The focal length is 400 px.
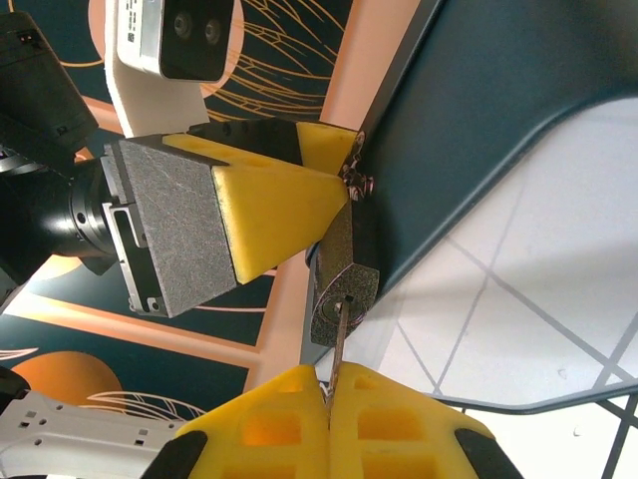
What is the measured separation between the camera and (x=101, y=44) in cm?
62.2

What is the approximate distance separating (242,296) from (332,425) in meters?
0.663

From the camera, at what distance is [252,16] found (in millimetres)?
663

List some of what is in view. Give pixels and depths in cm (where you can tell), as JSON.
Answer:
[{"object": "box", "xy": [478, 130]}, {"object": "padlock", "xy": [344, 283], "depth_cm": 10.2}, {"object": "key", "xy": [338, 344]}]

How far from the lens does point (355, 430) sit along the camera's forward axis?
66 mm

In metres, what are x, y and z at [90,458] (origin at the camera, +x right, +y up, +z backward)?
(-0.214, -0.201, -0.365)

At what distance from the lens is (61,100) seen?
0.189 meters

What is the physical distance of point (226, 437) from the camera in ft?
0.207

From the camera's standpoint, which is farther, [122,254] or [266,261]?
[122,254]

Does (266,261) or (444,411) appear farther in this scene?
(266,261)

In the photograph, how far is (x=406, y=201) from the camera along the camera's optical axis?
100mm

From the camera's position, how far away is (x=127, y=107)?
0.546 ft

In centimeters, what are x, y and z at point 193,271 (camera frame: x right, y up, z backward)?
(-3.8, -0.9, -12.0)

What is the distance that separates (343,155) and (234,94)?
0.537m

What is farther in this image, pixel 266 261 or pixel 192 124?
pixel 192 124

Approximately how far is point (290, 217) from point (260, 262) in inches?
0.62

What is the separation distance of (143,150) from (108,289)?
666mm

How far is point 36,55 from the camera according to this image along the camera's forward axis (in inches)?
7.07
